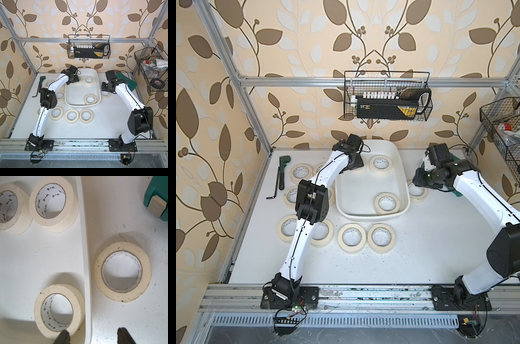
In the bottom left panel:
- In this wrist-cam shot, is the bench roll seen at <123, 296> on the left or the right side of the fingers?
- right
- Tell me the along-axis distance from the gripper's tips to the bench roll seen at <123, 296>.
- approximately 11.9 centimeters
